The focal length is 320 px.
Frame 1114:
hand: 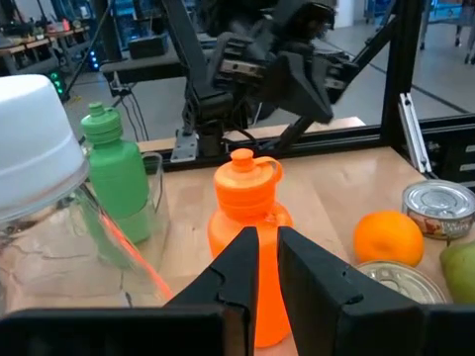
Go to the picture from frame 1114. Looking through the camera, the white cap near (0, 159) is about 63 millimetres away.
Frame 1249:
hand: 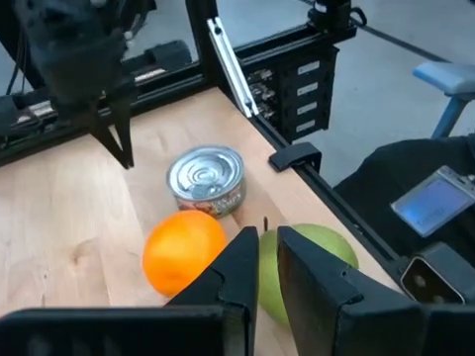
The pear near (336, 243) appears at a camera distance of 230 millimetres.
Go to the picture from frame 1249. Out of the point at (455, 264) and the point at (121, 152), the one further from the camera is the point at (121, 152).
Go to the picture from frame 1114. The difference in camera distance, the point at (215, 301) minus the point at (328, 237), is -374 millimetres.
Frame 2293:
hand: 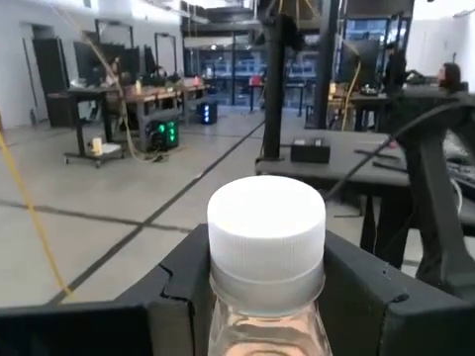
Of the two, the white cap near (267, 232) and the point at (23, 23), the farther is the point at (23, 23).
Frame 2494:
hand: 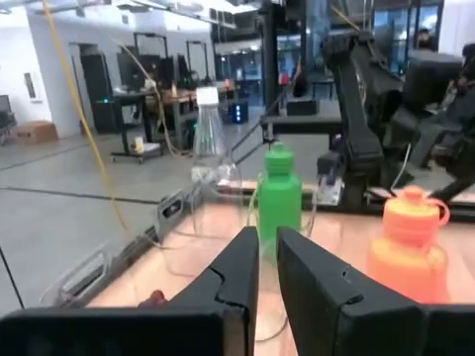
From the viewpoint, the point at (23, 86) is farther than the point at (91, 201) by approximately 2463 millimetres.
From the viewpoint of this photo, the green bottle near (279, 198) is 501 millimetres away.
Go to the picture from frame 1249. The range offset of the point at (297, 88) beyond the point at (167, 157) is 166 millimetres.
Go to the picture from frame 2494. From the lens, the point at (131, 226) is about 2586 millimetres away.
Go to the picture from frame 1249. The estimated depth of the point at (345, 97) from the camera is 1772 millimetres.
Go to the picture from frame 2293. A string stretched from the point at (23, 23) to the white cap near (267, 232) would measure 6682 millimetres.
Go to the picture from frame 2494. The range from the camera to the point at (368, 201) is 700 millimetres.
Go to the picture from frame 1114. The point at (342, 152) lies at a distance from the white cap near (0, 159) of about 636 millimetres.
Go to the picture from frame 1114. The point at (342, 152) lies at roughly 643 millimetres from the camera.
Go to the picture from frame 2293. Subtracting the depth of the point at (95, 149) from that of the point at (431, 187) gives -3549 millimetres.
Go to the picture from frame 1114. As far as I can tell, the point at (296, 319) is 83 millimetres from the camera.
